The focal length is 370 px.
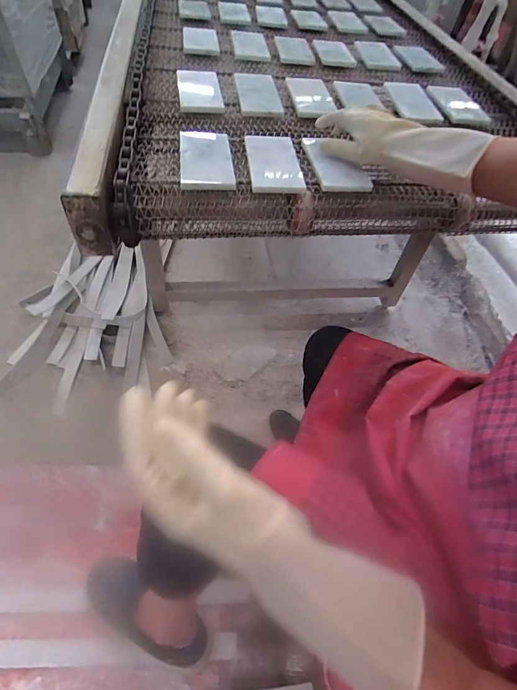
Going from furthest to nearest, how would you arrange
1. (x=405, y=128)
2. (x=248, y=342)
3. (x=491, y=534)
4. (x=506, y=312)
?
(x=506, y=312) > (x=248, y=342) > (x=405, y=128) > (x=491, y=534)

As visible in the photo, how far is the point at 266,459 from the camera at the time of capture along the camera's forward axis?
39.1 cm

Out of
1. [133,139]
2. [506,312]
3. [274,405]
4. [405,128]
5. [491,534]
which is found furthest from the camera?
[506,312]

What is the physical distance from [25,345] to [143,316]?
0.36 m

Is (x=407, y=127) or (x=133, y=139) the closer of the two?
(x=407, y=127)

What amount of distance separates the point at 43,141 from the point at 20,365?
116.2 cm

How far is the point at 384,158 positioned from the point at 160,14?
793 mm

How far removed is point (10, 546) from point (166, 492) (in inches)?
25.49

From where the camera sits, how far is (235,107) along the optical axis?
0.67 m

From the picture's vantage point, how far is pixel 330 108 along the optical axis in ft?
2.22

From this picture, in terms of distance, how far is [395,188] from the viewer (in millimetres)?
564

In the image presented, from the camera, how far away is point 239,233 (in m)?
0.57

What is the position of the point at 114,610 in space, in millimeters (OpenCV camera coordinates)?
(-240, 442, 613)

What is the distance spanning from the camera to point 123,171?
515 millimetres

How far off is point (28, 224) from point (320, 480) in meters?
1.56

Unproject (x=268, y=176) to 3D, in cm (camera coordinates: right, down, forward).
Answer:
(1.4, -23.8, 52.0)

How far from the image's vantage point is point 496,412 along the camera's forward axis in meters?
0.29

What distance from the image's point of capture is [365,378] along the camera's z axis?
56.2cm

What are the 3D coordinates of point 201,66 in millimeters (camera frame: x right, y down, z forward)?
(-118, -573, 758)

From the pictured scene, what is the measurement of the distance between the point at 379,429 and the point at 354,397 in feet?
0.31

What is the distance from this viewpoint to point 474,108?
738mm

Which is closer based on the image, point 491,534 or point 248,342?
point 491,534

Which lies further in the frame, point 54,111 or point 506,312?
point 54,111
